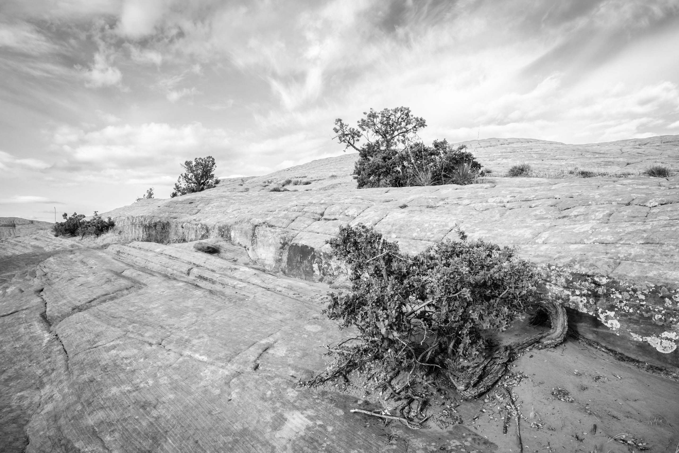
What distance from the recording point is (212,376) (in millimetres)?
5191

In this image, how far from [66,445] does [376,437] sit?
3.88 metres

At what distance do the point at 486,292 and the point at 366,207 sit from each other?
7.18 metres

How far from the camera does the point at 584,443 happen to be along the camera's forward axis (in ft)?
11.6

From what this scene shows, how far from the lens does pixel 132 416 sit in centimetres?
434

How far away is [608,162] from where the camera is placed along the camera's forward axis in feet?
66.9

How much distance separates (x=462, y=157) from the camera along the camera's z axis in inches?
662

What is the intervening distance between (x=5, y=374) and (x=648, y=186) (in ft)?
47.9

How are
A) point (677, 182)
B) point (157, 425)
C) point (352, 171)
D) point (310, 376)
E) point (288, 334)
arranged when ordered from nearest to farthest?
point (157, 425), point (310, 376), point (288, 334), point (677, 182), point (352, 171)

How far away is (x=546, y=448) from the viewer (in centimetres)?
353

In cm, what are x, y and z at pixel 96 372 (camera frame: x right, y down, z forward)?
(-418, 252, 537)

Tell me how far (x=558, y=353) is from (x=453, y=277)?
228 cm

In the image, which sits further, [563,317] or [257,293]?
[257,293]

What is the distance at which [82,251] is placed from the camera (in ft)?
45.8

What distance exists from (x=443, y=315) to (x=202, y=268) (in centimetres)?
822

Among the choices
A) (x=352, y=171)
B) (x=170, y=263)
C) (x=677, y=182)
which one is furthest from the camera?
(x=352, y=171)

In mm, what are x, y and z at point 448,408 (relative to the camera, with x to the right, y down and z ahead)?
(1509, 2510, 4301)

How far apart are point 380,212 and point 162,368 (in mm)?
7583

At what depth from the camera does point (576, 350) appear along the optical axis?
16.9 ft

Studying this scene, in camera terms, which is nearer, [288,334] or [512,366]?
[512,366]

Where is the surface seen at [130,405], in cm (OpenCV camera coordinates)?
(-306, 261, 455)

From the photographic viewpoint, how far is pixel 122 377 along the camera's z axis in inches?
205

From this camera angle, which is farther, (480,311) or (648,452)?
(480,311)
